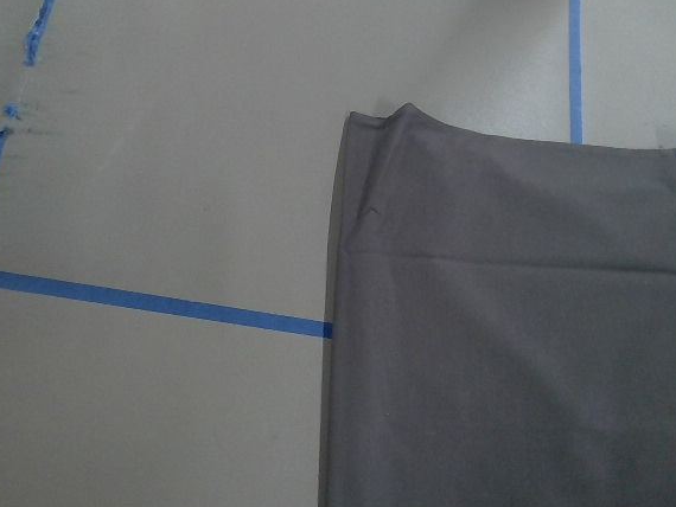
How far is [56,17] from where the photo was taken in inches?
14.85

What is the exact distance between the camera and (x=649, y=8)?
0.477 m

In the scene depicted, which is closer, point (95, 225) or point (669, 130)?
point (95, 225)

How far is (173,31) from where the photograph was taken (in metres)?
0.390

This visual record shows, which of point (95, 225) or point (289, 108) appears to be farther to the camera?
point (289, 108)

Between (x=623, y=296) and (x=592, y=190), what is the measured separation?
0.082m

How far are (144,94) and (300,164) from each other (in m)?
0.115

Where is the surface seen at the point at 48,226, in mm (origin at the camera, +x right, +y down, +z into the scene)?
(-178, -16, 336)

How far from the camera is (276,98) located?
15.34 inches

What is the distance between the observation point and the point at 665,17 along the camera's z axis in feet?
1.569

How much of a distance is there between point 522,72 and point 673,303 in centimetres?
20.5

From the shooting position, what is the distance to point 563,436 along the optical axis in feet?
1.160

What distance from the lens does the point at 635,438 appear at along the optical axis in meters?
0.361

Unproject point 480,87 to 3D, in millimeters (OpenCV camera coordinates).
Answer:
(109, -128, 424)

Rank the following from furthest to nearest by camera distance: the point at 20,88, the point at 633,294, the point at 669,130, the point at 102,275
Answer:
the point at 669,130 > the point at 633,294 > the point at 20,88 > the point at 102,275

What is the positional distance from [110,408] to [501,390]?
0.238 metres

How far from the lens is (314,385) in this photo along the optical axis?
337mm

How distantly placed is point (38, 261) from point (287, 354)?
16.0cm

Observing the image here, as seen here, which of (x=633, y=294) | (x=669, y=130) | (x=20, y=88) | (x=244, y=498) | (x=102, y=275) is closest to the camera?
(x=244, y=498)

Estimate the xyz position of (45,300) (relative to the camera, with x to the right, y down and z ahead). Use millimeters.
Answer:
(-173, 28, 324)

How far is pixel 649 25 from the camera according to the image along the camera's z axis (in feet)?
1.549

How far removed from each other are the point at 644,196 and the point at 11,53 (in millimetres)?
462

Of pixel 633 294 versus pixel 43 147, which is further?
pixel 633 294
